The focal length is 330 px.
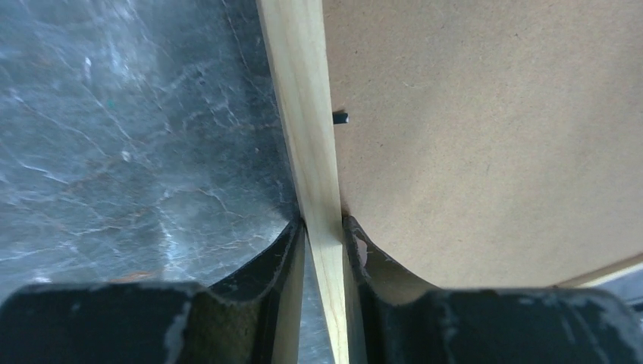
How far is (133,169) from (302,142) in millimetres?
59

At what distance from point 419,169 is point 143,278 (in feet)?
0.446

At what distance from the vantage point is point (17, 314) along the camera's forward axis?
3.2 cm

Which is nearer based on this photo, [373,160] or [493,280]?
[373,160]

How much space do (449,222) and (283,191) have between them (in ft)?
0.329

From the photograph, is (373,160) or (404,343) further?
(373,160)

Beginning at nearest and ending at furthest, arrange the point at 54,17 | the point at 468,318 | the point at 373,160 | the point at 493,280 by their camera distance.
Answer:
1. the point at 468,318
2. the point at 54,17
3. the point at 373,160
4. the point at 493,280

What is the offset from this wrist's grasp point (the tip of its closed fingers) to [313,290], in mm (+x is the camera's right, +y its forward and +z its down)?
(-6, 39, 43)

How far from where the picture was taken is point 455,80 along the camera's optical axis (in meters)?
0.127

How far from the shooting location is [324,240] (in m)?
0.150

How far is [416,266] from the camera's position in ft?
0.672

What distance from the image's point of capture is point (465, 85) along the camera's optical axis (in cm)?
13.0

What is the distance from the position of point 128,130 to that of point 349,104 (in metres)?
0.074

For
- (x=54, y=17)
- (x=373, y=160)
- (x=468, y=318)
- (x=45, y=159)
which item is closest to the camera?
(x=468, y=318)

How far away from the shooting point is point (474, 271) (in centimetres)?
23.0

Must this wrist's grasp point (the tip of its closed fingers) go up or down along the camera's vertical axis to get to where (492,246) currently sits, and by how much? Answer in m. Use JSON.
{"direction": "down", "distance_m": 0.023}

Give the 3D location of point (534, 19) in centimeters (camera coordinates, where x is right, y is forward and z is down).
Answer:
(7.7, 12.0, -6.1)

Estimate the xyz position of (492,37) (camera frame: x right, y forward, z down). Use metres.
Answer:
(0.061, 0.120, -0.054)

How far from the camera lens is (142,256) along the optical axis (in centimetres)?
13.9

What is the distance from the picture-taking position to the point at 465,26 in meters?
0.114

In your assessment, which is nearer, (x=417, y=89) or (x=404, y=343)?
(x=404, y=343)

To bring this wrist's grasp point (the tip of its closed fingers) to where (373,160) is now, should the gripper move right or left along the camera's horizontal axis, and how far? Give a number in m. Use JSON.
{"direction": "right", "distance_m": 0.022}

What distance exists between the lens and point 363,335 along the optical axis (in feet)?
0.225

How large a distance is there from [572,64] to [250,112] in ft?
0.448

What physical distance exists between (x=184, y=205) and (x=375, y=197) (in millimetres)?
83

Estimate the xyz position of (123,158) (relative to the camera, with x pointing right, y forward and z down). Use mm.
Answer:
(-68, 109, -8)

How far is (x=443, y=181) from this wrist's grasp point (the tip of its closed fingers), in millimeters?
64
